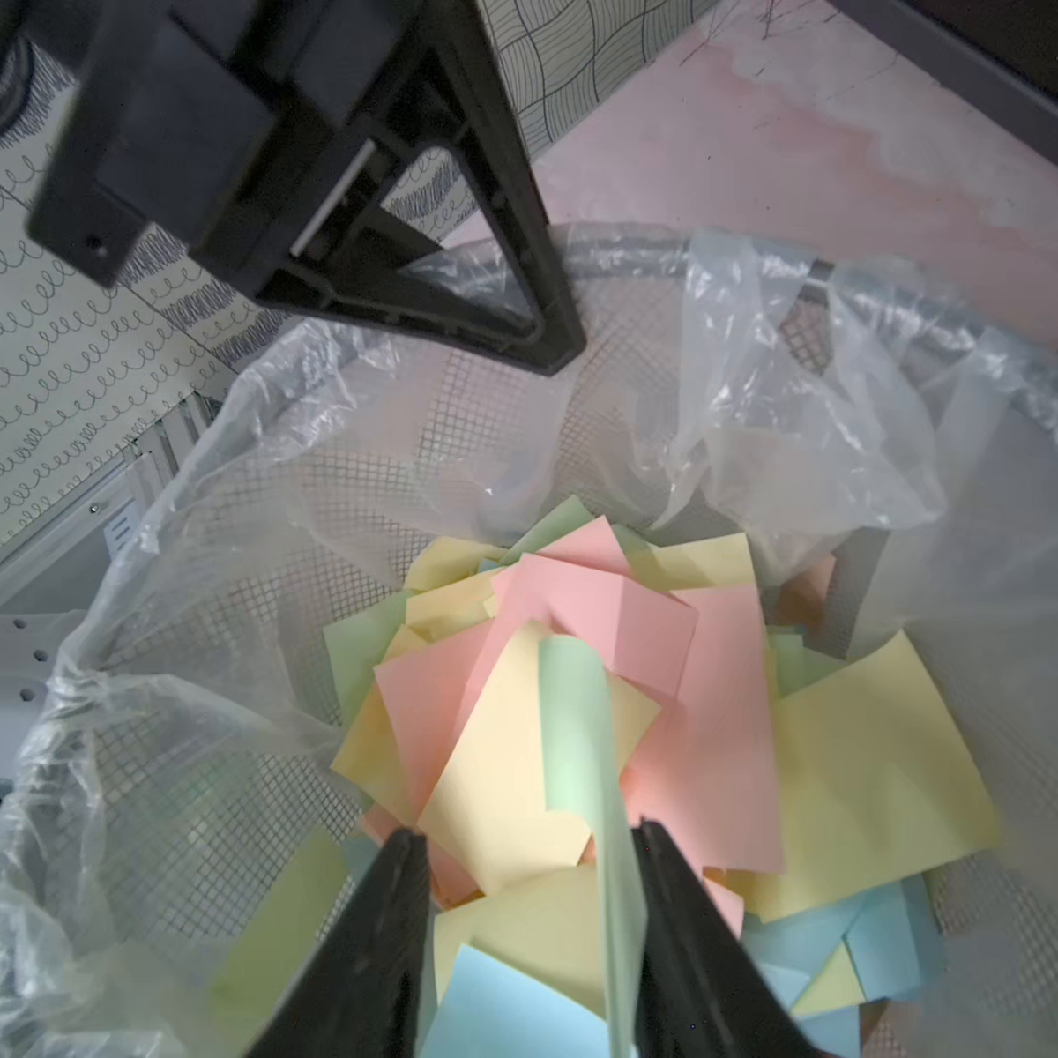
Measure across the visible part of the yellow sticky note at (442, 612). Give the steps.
True span ≈ 3.5 cm
Edge pixels: (406, 624), (491, 596)
Span in pixels = sqrt((491 - 406)^2 + (624 - 596)^2) = 89 px
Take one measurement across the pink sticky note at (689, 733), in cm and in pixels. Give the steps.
True span ≈ 3.9 cm
Edge pixels: (644, 737), (771, 728)
Span in pixels = sqrt((771 - 644)^2 + (737 - 728)^2) = 127 px
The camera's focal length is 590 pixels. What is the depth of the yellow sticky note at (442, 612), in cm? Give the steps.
Distance = focal length * true span / span in pixels = 590 * 3.5 / 89 = 23.2 cm
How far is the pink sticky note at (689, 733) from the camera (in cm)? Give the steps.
Distance = focal length * true span / span in pixels = 590 * 3.9 / 127 = 18.1 cm
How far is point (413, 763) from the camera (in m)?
0.224
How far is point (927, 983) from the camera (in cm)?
16.0
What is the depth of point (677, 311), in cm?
15.5
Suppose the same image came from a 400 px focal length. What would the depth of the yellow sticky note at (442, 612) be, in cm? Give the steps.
Distance = focal length * true span / span in pixels = 400 * 3.5 / 89 = 15.7 cm
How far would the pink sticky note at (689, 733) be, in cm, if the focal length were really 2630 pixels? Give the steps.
Distance = focal length * true span / span in pixels = 2630 * 3.9 / 127 = 80.8 cm
